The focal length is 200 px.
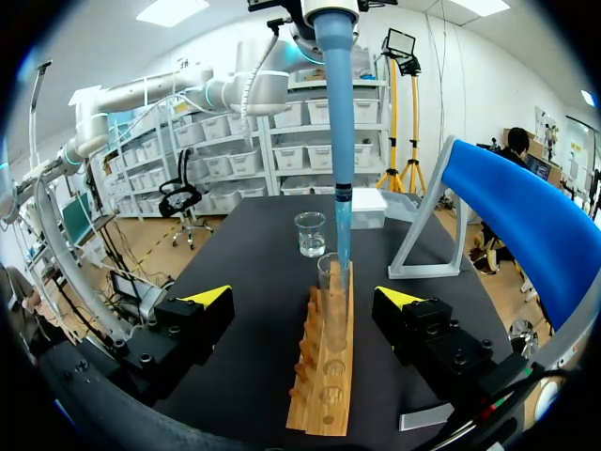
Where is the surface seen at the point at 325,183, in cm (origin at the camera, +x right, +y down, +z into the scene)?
(22.9, -38.8, 212.2)

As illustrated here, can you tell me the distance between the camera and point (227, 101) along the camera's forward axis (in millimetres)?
338

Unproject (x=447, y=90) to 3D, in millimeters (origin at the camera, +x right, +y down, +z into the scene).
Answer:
(1753, -1575, 1554)

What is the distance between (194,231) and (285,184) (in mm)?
1199

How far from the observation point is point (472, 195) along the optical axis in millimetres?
162

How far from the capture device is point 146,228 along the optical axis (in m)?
2.304

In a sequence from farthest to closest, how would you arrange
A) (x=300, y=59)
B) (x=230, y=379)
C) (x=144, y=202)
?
(x=144, y=202) → (x=300, y=59) → (x=230, y=379)

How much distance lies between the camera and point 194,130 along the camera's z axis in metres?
1.732

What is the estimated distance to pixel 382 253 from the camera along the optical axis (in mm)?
419

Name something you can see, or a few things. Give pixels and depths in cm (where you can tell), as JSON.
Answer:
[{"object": "pipette", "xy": [337, 104], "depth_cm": 7.1}, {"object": "test tube", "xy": [331, 301]}]

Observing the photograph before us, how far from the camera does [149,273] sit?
1.470 metres

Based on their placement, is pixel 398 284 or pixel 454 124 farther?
pixel 454 124

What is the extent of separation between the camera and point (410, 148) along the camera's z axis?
199.0cm

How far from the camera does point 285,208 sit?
0.667 m

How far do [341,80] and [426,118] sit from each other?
251.8 centimetres

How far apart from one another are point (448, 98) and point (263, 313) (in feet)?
9.149

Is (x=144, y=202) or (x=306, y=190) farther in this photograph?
(x=144, y=202)

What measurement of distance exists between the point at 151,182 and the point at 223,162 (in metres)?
1.370
